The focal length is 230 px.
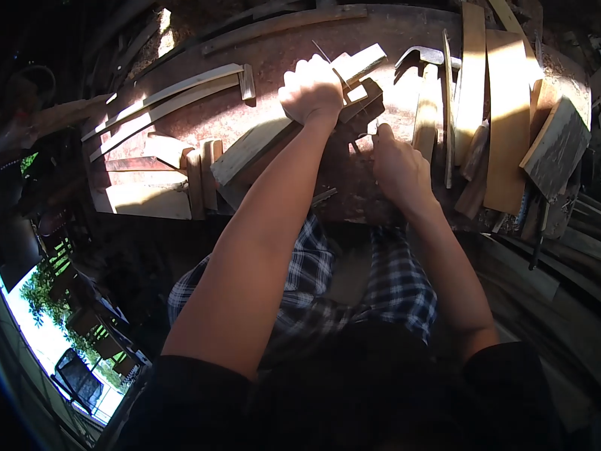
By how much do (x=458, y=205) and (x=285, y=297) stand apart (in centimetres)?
37.7

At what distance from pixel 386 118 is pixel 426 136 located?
0.086 metres

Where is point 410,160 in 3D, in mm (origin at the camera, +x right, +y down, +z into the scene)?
(140, -84, 264)

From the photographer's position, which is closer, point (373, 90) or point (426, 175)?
point (426, 175)

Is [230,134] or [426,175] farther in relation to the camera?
[230,134]

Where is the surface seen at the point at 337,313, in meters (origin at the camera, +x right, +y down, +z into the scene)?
(0.066, 0.165, 0.404)

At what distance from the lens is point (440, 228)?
248 mm

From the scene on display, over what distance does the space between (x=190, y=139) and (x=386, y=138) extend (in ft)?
1.683

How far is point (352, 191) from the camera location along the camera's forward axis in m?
0.480

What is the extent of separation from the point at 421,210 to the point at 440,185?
210 millimetres

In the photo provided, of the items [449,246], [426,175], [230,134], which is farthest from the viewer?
[230,134]

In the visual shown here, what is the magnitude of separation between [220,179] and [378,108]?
1.128 feet

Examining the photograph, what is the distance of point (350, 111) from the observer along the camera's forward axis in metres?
0.400

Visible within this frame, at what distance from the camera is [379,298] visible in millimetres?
460

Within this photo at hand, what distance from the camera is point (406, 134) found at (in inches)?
15.18

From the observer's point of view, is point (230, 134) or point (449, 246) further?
point (230, 134)

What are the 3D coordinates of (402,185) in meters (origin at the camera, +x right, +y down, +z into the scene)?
(0.125, -0.050, 0.264)

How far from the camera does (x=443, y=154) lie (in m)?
0.374

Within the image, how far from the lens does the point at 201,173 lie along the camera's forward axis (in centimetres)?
54.5

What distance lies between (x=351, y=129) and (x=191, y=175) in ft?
1.305

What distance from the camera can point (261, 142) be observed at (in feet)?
1.284

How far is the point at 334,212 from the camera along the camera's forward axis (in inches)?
20.21

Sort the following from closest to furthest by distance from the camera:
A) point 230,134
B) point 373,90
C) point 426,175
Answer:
point 426,175 < point 373,90 < point 230,134
